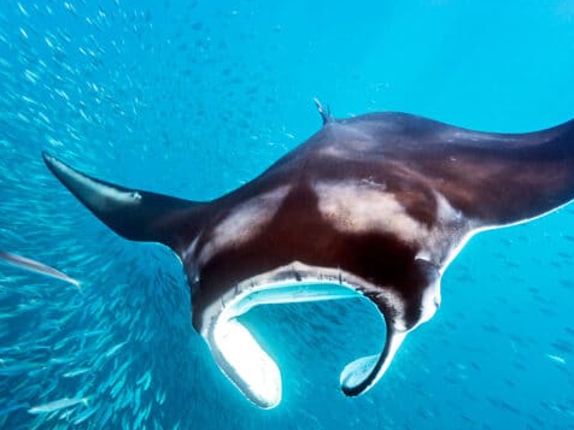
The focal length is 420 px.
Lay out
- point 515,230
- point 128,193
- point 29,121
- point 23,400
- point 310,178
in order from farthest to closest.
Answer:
point 515,230
point 29,121
point 23,400
point 128,193
point 310,178

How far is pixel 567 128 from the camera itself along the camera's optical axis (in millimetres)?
1903

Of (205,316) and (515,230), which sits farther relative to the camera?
(515,230)

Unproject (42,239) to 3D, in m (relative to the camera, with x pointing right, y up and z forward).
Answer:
(-4.61, -0.48, 8.26)

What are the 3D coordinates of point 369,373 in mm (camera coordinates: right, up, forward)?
(242, -461, 1186)

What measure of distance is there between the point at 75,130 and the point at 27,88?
138cm

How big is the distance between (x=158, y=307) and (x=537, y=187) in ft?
25.2

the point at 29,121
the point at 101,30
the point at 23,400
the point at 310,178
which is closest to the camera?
the point at 310,178

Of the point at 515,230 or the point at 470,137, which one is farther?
the point at 515,230

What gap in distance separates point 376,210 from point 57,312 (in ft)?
24.5

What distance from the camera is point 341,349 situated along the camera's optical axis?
9459 mm

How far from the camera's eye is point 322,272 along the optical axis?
45.8 inches

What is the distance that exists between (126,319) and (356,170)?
23.9 feet

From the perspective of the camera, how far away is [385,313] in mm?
1176

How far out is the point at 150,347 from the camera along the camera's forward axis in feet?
25.3

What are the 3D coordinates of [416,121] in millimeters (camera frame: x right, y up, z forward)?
(920, 655, 2940)

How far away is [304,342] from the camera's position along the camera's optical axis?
889cm

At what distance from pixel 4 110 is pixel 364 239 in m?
11.1

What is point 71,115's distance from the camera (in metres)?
11.4

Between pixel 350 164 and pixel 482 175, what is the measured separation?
0.56 metres

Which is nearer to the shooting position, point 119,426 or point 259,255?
point 259,255

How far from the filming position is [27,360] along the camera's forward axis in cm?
609

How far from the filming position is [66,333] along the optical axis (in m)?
7.17
